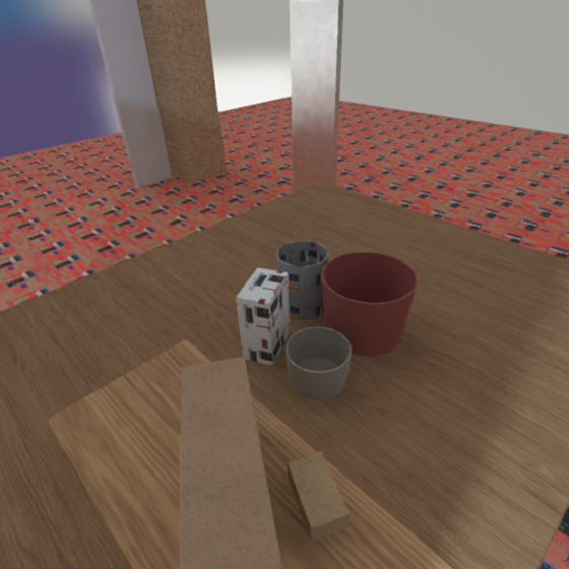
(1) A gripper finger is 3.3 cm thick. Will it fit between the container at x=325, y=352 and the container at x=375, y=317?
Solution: no
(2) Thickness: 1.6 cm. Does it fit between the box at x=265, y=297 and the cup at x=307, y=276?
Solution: yes
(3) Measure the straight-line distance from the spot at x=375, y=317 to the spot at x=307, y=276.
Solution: roughly 12.6 cm
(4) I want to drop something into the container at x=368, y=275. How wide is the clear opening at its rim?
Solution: roughly 13.0 cm
